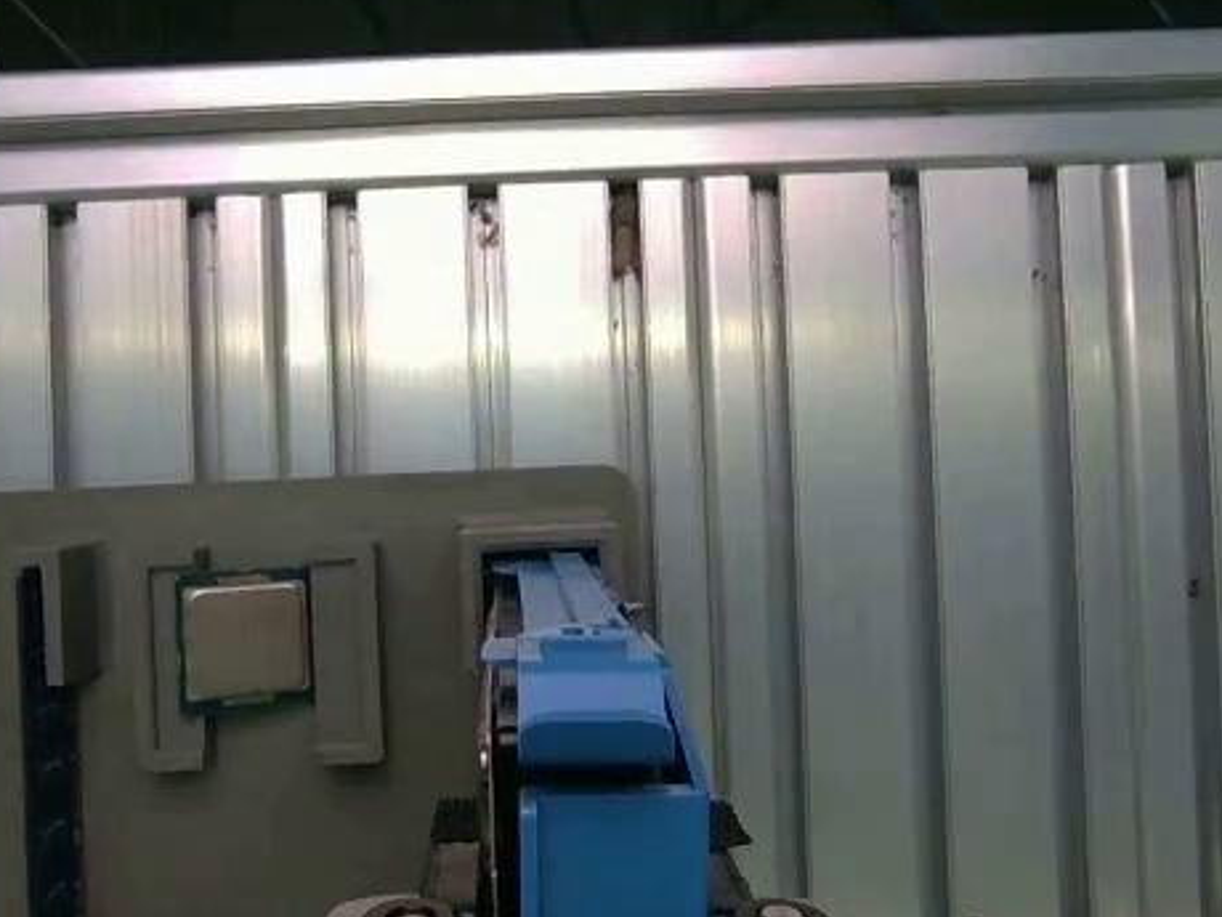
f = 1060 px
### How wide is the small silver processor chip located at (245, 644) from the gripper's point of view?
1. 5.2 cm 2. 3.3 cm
2.

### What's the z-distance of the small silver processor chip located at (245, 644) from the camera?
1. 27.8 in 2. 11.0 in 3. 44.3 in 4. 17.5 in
2.

